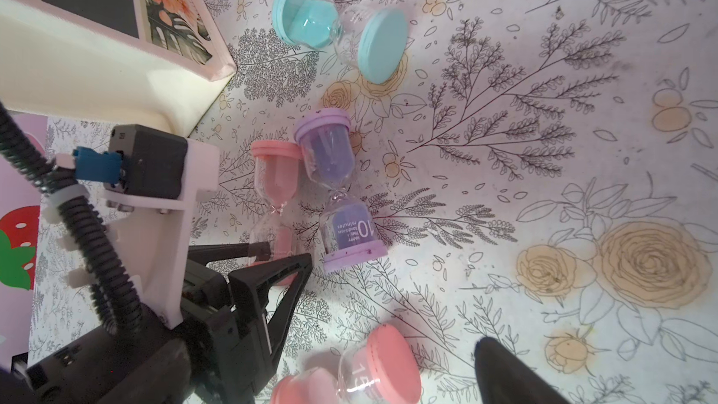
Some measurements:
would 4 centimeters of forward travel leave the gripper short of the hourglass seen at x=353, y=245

Yes.

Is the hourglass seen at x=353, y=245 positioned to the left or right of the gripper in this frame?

From what I can see, right.

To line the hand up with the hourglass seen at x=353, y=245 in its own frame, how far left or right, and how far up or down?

Move the gripper 1.4 centimeters to the right and 2.1 centimeters down.

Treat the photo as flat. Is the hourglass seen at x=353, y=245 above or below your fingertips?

In the photo, the hourglass seen at x=353, y=245 is above the fingertips.

